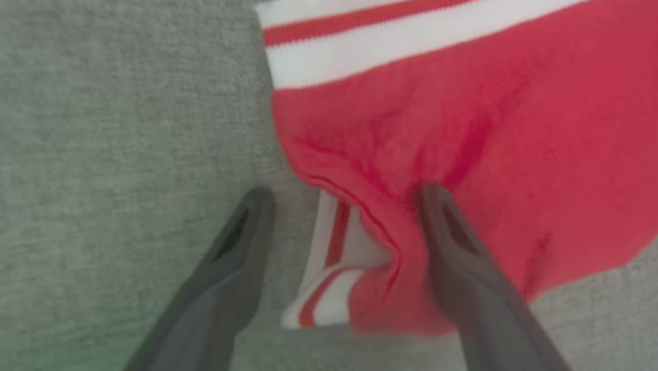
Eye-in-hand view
Please compare point x=54, y=213 and the red cloth at x=629, y=89 and say which is nearer to the camera. point x=54, y=213
Estimate how far from the lens point x=9, y=238 is. Answer in cm. Digits only. 8.8
